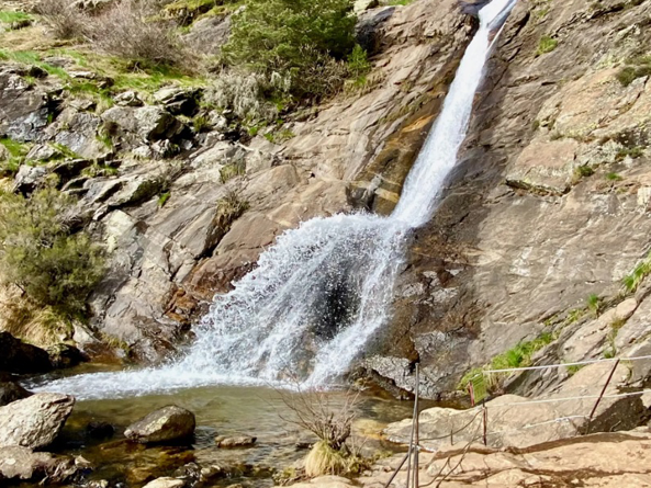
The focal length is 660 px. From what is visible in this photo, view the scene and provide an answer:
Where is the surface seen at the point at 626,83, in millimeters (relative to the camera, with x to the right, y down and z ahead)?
(5891, -3142, 12995)

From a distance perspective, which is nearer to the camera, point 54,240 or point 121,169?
point 54,240

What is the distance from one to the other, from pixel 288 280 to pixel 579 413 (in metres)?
7.26

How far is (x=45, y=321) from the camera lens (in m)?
13.2

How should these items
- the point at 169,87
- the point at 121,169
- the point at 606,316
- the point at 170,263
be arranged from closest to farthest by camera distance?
the point at 606,316 < the point at 170,263 < the point at 121,169 < the point at 169,87

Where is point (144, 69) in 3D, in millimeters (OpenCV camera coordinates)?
(-5934, -5707, 21522)

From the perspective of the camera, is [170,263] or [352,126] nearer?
[170,263]

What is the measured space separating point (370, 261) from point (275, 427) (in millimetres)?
4875

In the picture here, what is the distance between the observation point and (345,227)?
1342 cm

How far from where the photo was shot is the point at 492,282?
1087 centimetres

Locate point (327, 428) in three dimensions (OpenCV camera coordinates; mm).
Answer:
(17, 1640, 5868)

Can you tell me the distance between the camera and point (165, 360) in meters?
12.2

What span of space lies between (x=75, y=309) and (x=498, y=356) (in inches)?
343

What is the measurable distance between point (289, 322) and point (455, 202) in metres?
4.04

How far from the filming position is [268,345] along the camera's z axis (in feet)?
38.2

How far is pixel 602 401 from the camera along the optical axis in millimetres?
6252

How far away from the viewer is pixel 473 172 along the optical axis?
13506 millimetres

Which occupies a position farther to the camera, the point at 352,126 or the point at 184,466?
the point at 352,126

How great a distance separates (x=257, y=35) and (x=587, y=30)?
896 centimetres

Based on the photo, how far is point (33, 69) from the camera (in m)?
20.0

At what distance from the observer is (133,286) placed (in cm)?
1382

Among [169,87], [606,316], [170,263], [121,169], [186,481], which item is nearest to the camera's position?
[186,481]

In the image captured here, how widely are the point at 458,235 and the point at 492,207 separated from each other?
84 cm
